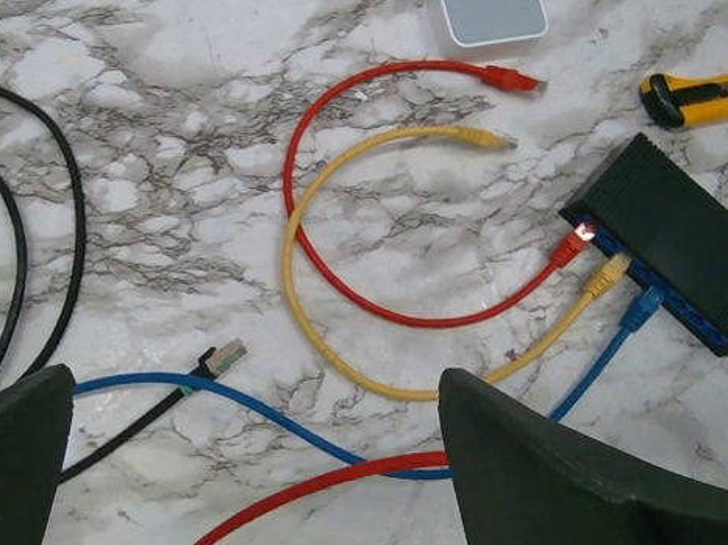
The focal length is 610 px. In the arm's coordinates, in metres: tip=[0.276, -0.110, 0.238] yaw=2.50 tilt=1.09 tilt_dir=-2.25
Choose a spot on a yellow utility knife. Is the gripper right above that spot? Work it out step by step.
Yellow utility knife: pixel (678, 102)
Spot straight below the gripper: (245, 416)
Gap right in the image ≈ 0.285 m
Gap up in the image ≈ 0.205 m
Image right, in the arm's axes = (cos(yaw), sin(yaw)) = (cos(2.50), sin(2.50)) = (-0.801, 0.598)
Image up, in the arm's axes = (-sin(yaw), cos(yaw)) = (-0.598, -0.801)
Move = gap right × image right + gap up × image up = 0.285 × (-0.801, 0.598) + 0.205 × (-0.598, -0.801) = (-0.351, 0.006) m
Target = tip + move = (0.276, -0.110) + (-0.351, 0.006) = (-0.075, -0.104) m
Length of the move = √((-0.351)² + 0.006²) = 0.351 m
Lined up (within 0.02 m)? 0.351 ≥ 0.02, so no
